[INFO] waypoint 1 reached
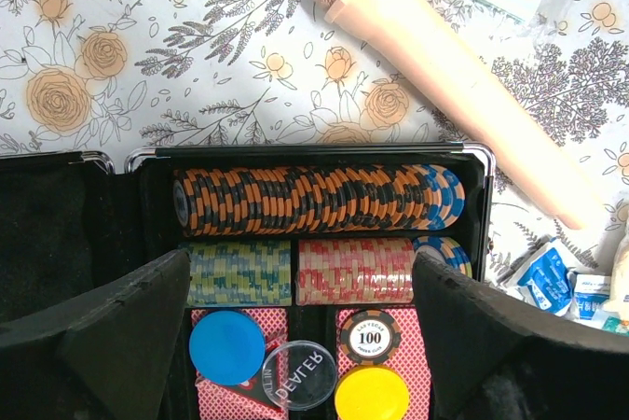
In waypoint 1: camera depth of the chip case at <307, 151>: 22.1cm
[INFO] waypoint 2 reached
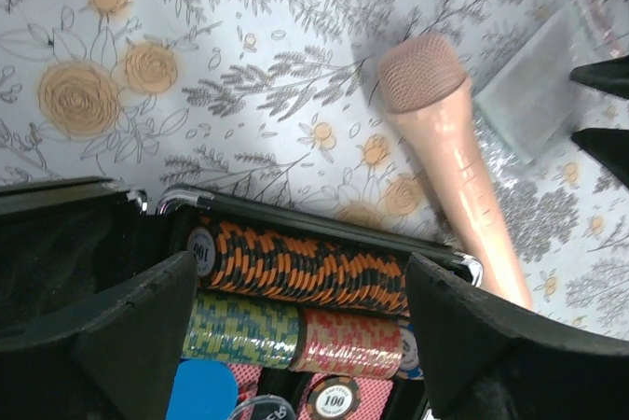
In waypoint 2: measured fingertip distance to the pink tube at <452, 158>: 13.3cm
